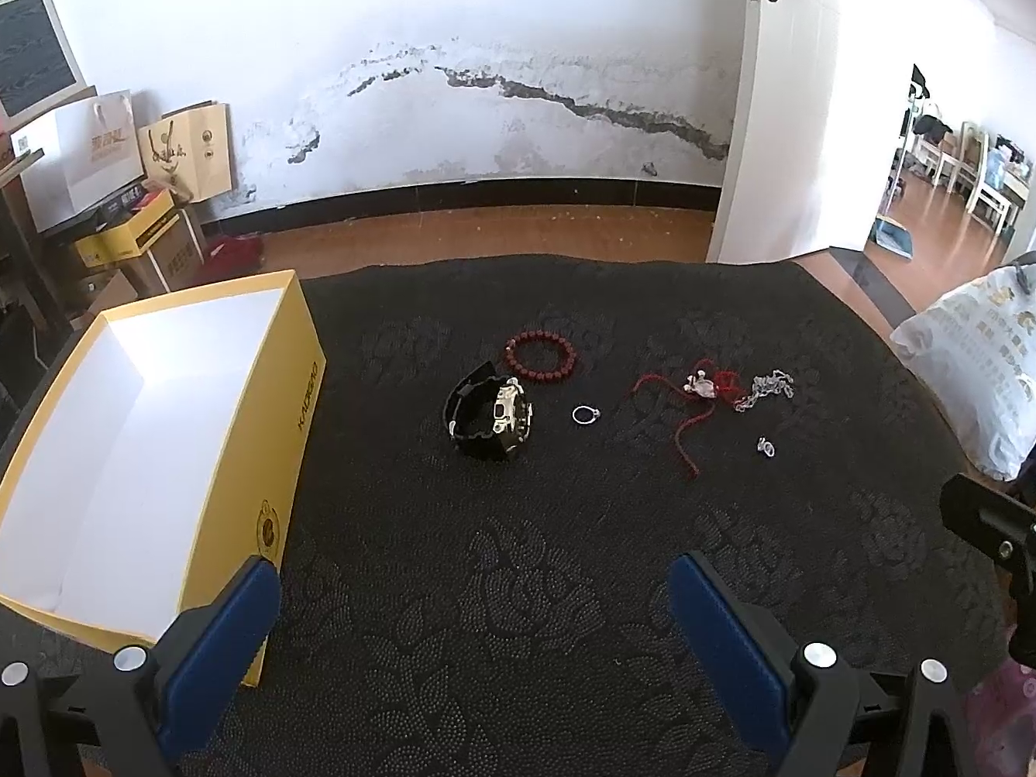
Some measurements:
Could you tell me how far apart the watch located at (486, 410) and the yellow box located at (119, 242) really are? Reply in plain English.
The watch located at (486, 410) and the yellow box located at (119, 242) sit about 52.2 inches from each other.
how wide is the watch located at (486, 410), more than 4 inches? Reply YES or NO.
NO.
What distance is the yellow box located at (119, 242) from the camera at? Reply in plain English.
The z-distance from the camera to the yellow box located at (119, 242) is 40.9 inches.
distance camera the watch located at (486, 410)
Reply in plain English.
The camera is separated from the watch located at (486, 410) by 14.8 inches.
